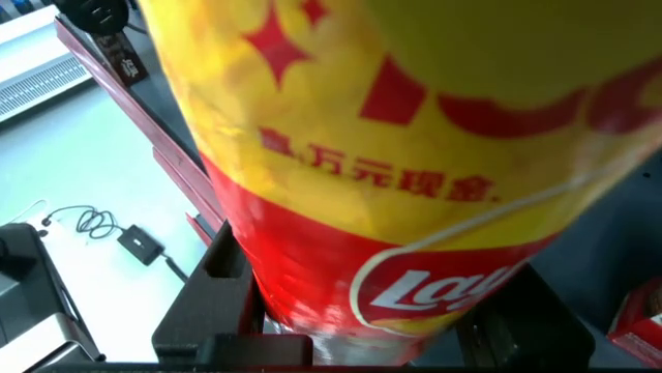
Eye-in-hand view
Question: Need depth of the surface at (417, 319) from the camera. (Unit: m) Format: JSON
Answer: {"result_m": 0.07}

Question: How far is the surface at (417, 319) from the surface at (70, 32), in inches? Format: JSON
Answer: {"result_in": 32}

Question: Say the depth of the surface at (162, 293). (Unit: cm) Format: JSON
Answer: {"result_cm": 131}

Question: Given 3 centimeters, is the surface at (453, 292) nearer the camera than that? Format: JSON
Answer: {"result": false}

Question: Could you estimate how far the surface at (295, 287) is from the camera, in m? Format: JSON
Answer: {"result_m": 0.07}

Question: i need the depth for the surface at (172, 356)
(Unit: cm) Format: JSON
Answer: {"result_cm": 7}

